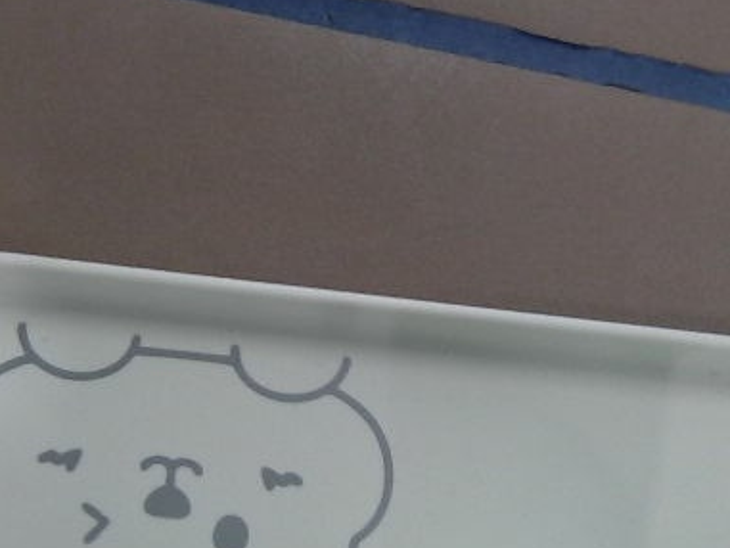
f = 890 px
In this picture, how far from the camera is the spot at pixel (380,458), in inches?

8.2 in.

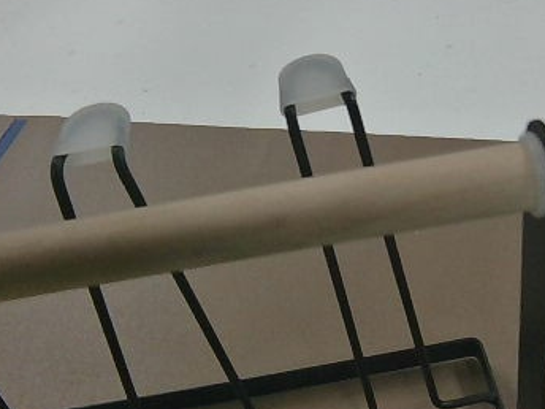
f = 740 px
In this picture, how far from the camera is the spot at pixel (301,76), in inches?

8.2 in.

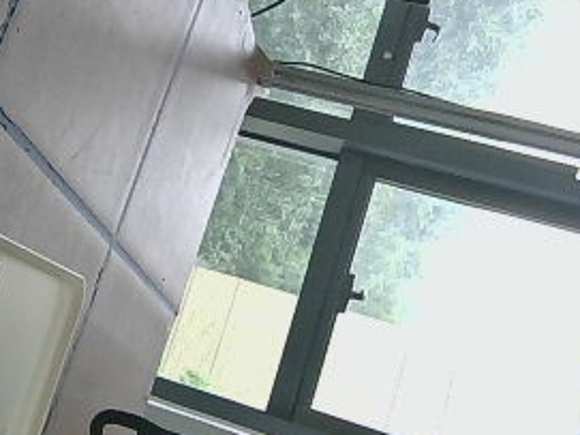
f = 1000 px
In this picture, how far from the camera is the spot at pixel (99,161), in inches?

36.5 in.

